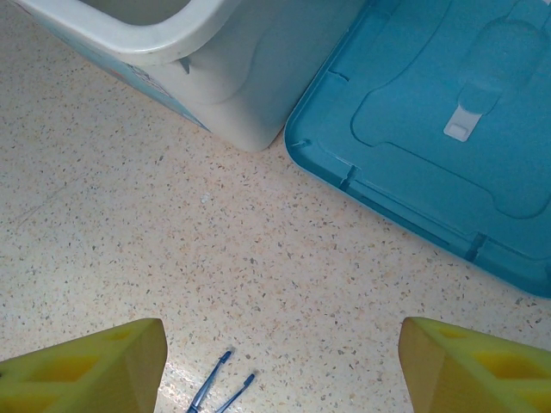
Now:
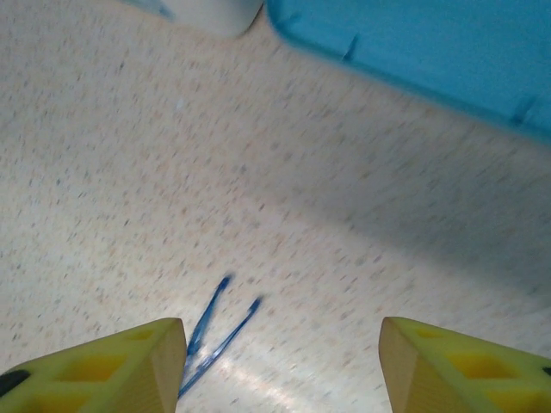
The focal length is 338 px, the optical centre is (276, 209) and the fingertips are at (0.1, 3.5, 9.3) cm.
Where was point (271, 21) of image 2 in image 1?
[286, 143]
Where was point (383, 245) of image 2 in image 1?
[360, 340]
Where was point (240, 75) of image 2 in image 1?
[258, 181]
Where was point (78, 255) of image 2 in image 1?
[102, 314]
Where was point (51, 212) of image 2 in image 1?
[83, 273]
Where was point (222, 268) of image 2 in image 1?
[225, 343]
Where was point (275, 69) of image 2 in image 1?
[286, 181]
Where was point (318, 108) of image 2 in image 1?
[318, 218]
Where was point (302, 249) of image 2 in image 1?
[294, 334]
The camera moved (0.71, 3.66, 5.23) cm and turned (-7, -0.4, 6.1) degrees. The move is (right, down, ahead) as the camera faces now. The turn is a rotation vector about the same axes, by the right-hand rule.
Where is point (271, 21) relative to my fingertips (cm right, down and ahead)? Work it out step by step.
Same point in image 1: (286, 143)
Lens distortion: small
Without the rotation = (286, 143) rotated by (7, 0.4, -6.1) degrees = (279, 98)
Disparity in y = 98 - 21 = 77 px
Pixels from centre = 98 - 209 = -111 px
Depth = (focal length * move down - pixels from centre * move ahead) / disparity = (338 * 3.66 - (-111) * 5.23) / 77 = (1237.08 - (-580.53)) / 77 = 1817.61 / 77 = 23.6 cm
Right of the camera ≈ -0.4 cm
Down from the camera ≈ -13.3 cm
From the fingertips = (right, down, depth) - fingertips = (-0.4, -13.3, 23.6) - (0.1, 3.5, 9.3) = (-0.5, -16.8, 14.3) cm
Would closing now pinch that exact spot? no
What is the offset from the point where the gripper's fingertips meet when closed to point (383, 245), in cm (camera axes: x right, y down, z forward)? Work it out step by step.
Same point in image 1: (360, 340)
Lens distortion: small
Without the rotation = (360, 340) rotated by (7, 0.4, -6.1) degrees = (370, 285)
Disparity in y = 285 - 245 = 40 px
Pixels from centre = 285 - 209 = 76 px
Depth = (focal length * move down - pixels from centre * move ahead) / disparity = (338 * 3.66 - 76 * 5.23) / 40 = (1237.08 - 397.48) / 40 = 839.6 / 40 = 21.0 cm
Right of the camera = (x - centre x) * depth / focal length = (383 - 276) * 21.0 / 338 = 6.6 cm
Down from the camera = (y - centre y) * depth / focal length = (245 - 209) * 21.0 / 338 = 2.2 cm
From the fingertips = (right, down, depth) - fingertips = (6.6, 2.2, 21.0) - (0.1, 3.5, 9.3) = (6.5, -1.3, 11.7) cm
Would closing now pinch that exact spot? no
